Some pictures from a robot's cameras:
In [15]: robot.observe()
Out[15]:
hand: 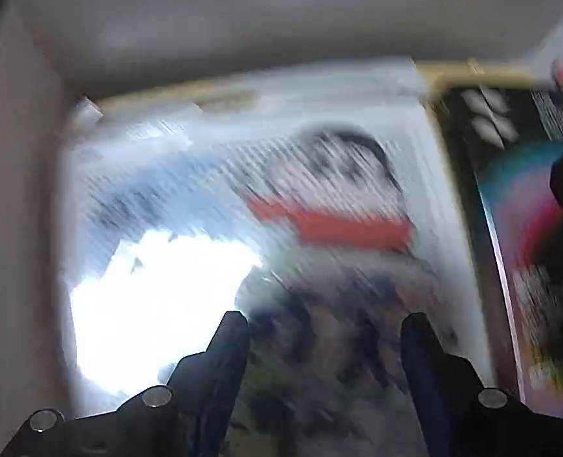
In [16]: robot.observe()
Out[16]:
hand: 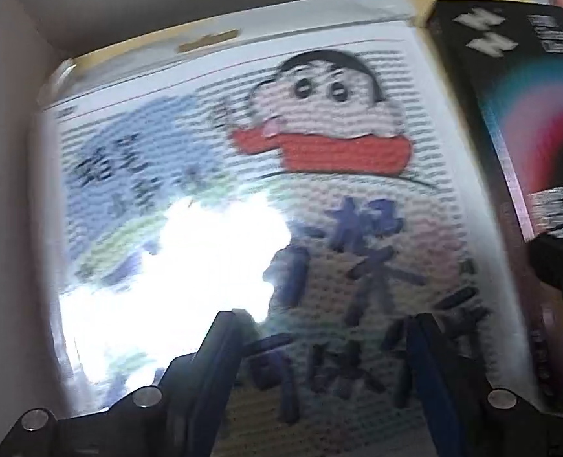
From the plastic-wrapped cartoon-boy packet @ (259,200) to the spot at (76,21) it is 142 millimetres.
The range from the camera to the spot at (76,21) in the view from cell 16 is 164 millimetres.
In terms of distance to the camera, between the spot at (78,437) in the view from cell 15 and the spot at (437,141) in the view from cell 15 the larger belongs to the spot at (437,141) in the view from cell 15.
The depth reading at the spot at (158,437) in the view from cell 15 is 69 millimetres.
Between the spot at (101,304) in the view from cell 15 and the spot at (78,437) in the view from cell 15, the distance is 92 millimetres.
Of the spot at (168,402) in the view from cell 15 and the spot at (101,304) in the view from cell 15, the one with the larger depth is the spot at (101,304) in the view from cell 15.
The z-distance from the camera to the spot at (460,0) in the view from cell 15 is 143 millimetres.
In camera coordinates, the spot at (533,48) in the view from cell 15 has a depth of 173 millimetres.
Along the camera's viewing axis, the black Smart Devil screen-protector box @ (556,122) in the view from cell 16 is 137 millimetres out.
